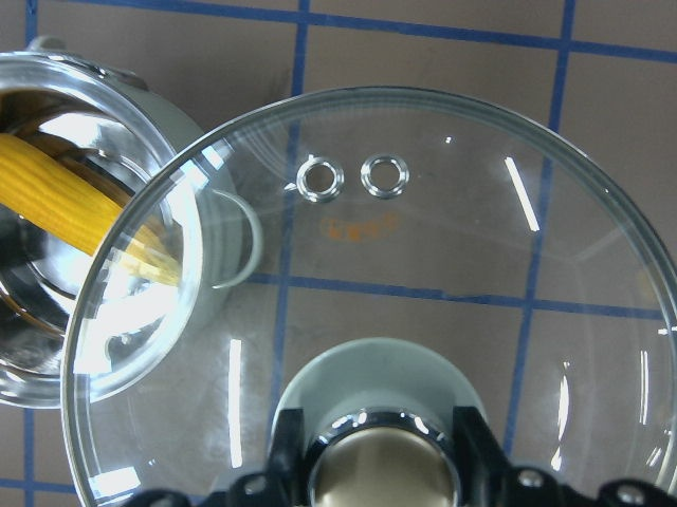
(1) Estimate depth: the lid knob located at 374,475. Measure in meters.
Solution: about 0.125 m
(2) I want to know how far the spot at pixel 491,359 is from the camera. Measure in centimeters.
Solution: about 43.9 cm
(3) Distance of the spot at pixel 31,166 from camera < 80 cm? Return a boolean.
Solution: true
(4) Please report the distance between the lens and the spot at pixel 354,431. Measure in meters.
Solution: about 0.127 m
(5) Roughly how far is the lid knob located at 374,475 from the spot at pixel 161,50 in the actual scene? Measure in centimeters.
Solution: about 42.9 cm
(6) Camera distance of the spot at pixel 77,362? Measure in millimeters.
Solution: about 193 mm
